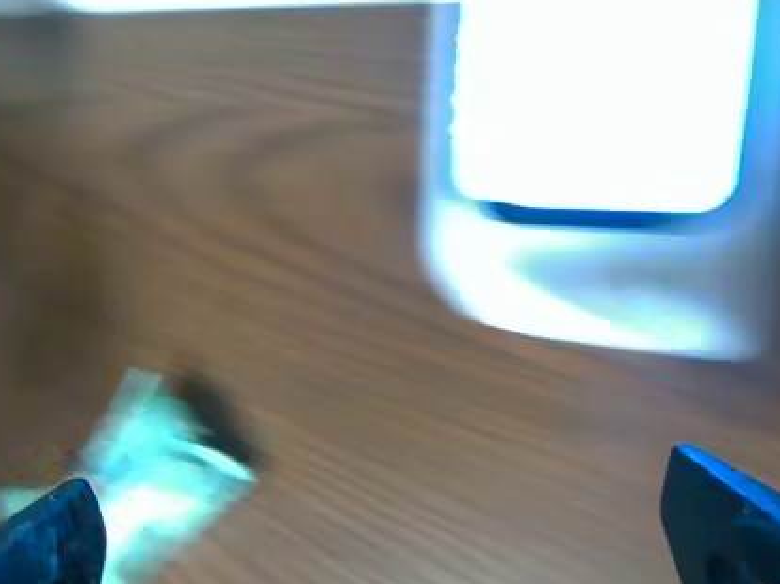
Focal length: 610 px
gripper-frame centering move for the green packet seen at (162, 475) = Left 3.5 inches, down 4.3 inches
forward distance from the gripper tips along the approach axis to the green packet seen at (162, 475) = 5.3 inches
